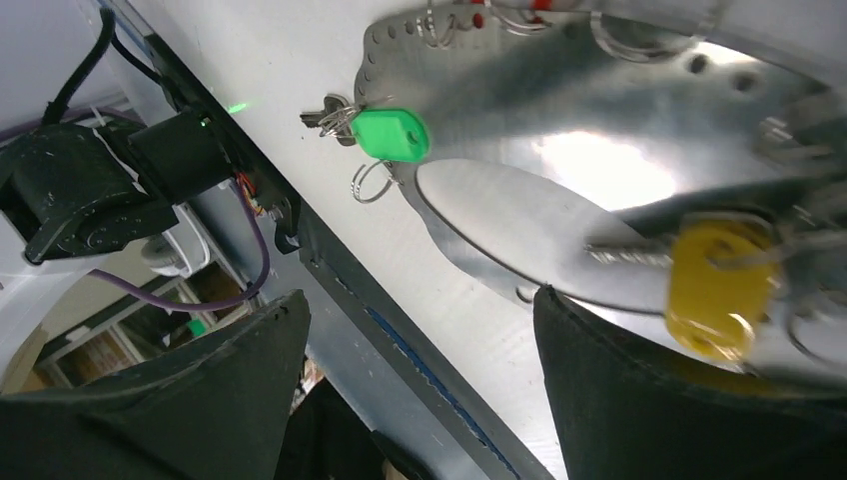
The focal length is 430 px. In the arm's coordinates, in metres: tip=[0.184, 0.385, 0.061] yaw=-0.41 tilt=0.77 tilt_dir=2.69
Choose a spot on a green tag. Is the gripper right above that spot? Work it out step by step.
Green tag: pixel (390, 130)
Going straight down, the gripper lands at: (497, 229)
Gap right in the image: about -0.055 m
Gap up in the image: about 0.022 m
Image right, in the arm's axes = (cos(yaw), sin(yaw)) = (cos(-0.41), sin(-0.41)) = (0.917, -0.399)
Image up, in the arm's axes = (-sin(yaw), cos(yaw)) = (0.399, 0.917)
Move = gap right * image right + gap up * image up = -0.055 * (0.917, -0.399) + 0.022 * (0.399, 0.917) = (-0.042, 0.042) m
Target = tip + move = (0.184, 0.385) + (-0.042, 0.042) = (0.142, 0.427) m
Length of the move = sqrt((-0.042)^2 + 0.042^2) = 0.059 m
Lined up (within 0.02 m)? 0.059 >= 0.02, so no
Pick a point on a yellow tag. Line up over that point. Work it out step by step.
Yellow tag: pixel (718, 299)
Going straight down, the gripper lands at: (497, 229)
Gap right in the image: about 0.071 m
Gap up in the image: about 0.034 m (measured in the arm's xy plane; from this camera angle, the point appears below the landing spot)
Image right, in the arm's axes = (cos(yaw), sin(yaw)) = (cos(-0.41), sin(-0.41)) = (0.917, -0.399)
Image up, in the arm's axes = (-sin(yaw), cos(yaw)) = (0.399, 0.917)
Move = gap right * image right + gap up * image up = 0.071 * (0.917, -0.399) + 0.034 * (0.399, 0.917) = (0.079, 0.003) m
Target = tip + move = (0.184, 0.385) + (0.079, 0.003) = (0.263, 0.388) m
Length of the move = sqrt(0.079^2 + 0.003^2) = 0.079 m
Lined up before moving (within 0.02 m)? 0.079 >= 0.02, so no
